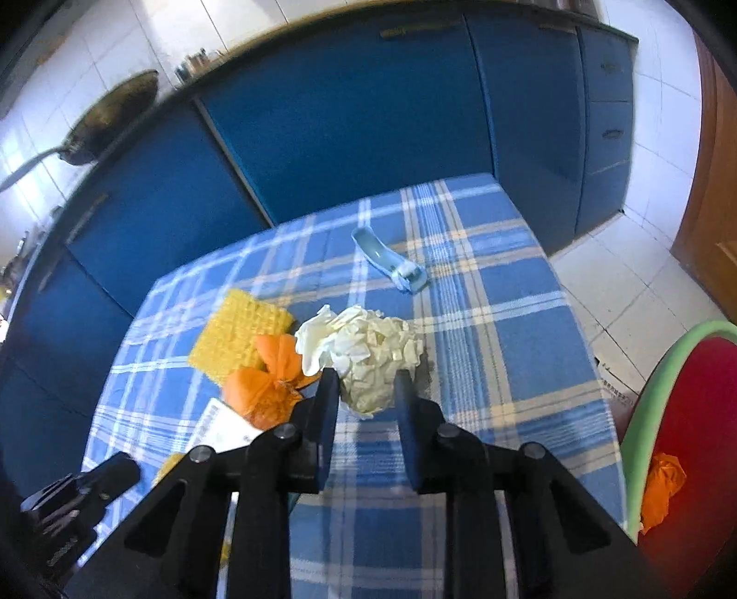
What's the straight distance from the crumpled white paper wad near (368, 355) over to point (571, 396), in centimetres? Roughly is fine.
11 centimetres
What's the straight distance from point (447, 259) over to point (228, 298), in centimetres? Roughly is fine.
19 centimetres
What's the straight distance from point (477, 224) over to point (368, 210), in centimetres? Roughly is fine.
12 centimetres
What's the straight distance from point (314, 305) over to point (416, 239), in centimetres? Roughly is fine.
10 centimetres
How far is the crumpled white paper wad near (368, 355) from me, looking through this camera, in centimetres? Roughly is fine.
11 centimetres
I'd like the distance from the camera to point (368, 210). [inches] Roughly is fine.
12 inches
